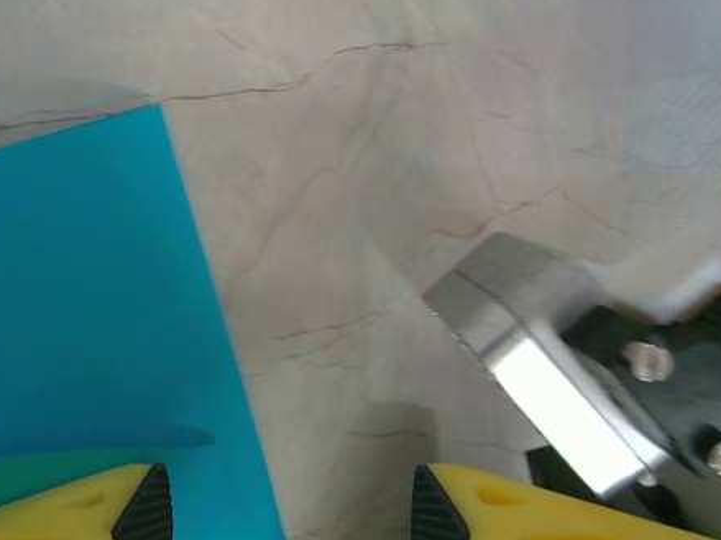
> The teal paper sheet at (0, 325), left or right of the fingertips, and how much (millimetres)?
41 millimetres to the left
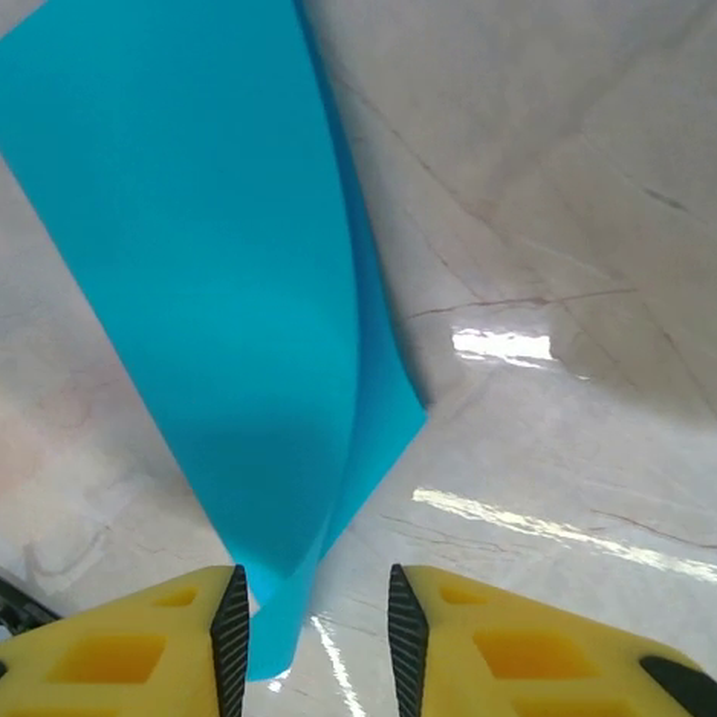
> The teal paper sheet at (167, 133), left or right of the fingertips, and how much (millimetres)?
31 millimetres to the left
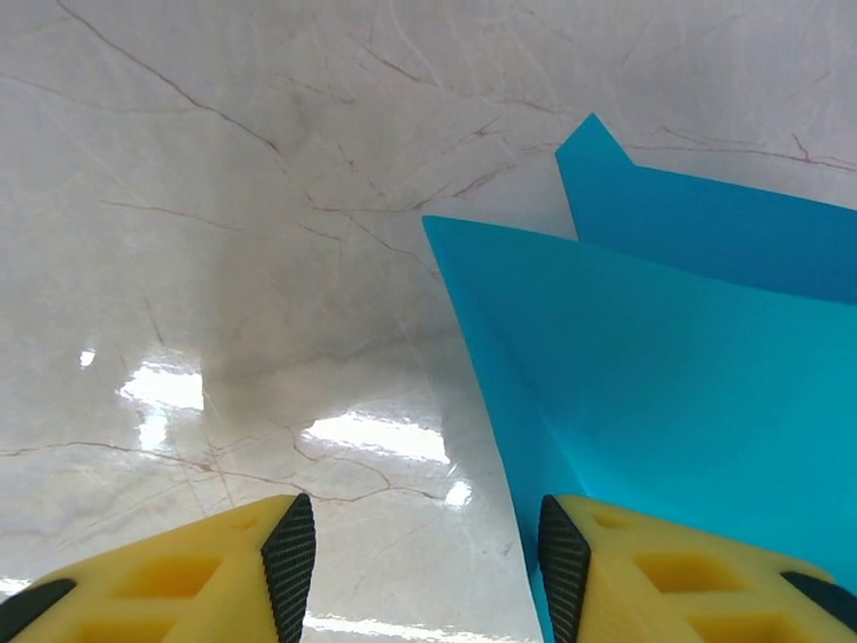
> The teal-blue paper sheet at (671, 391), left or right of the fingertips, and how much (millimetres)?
60 millimetres to the right
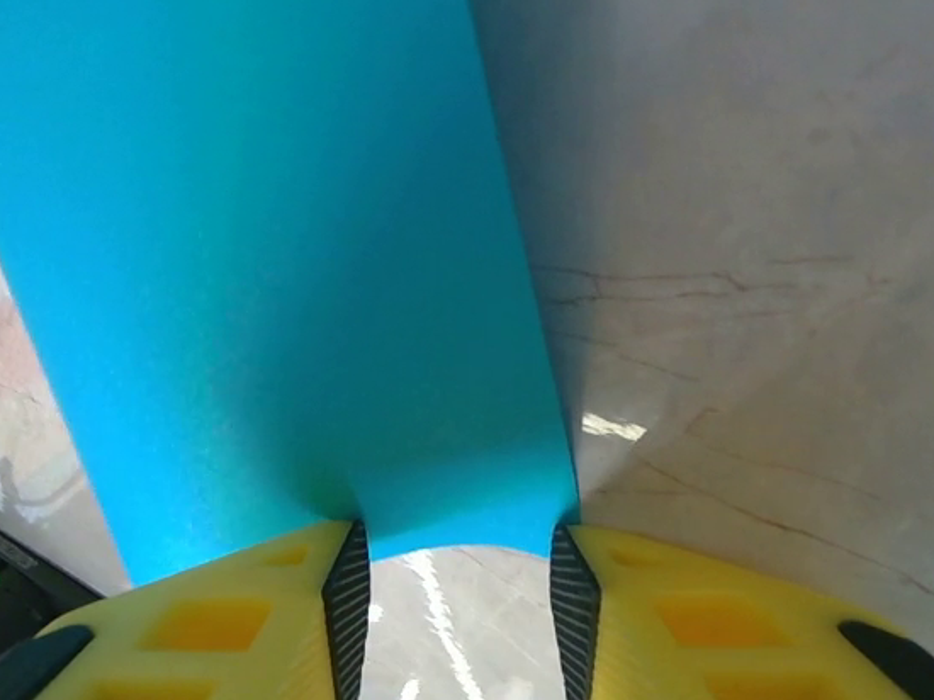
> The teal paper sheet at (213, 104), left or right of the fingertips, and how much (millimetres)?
28 millimetres to the left
